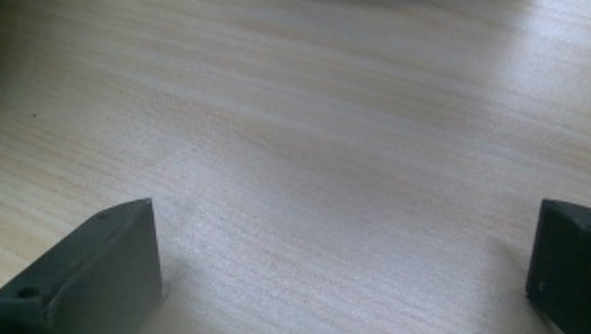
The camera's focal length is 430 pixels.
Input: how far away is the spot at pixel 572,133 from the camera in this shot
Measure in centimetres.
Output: About 12.8 cm.
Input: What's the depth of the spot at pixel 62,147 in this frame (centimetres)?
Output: About 12.9 cm.
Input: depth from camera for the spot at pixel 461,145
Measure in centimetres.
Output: About 12.7 cm.
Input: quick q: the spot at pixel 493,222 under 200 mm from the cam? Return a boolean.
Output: True
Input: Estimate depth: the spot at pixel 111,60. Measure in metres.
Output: About 0.146 m.
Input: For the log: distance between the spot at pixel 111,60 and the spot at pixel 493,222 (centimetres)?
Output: About 12.9 cm.
